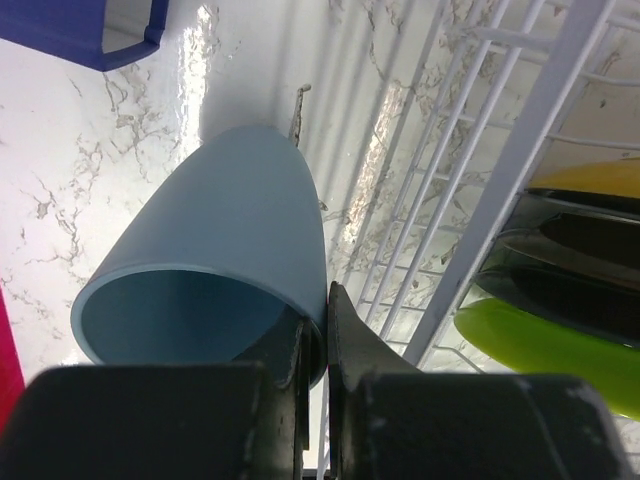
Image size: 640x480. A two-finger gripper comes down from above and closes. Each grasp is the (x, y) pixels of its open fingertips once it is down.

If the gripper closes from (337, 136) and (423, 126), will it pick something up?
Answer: No

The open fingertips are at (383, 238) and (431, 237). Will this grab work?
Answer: No

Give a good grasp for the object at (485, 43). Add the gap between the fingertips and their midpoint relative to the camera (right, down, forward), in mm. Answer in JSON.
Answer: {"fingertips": [[406, 130], [459, 138]], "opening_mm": 29, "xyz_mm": [54, -54, 198]}

